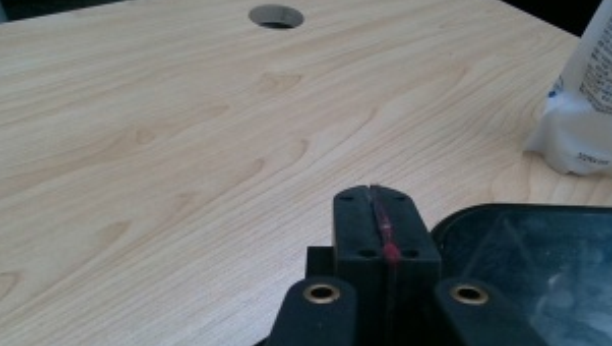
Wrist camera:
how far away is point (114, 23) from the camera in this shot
about 36.4 centimeters
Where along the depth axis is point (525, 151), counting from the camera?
about 29.6 centimeters
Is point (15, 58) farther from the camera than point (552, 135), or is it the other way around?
point (15, 58)
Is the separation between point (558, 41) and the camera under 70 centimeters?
yes
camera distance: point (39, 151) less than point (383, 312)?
no
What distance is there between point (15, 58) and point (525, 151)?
about 35.8 centimeters
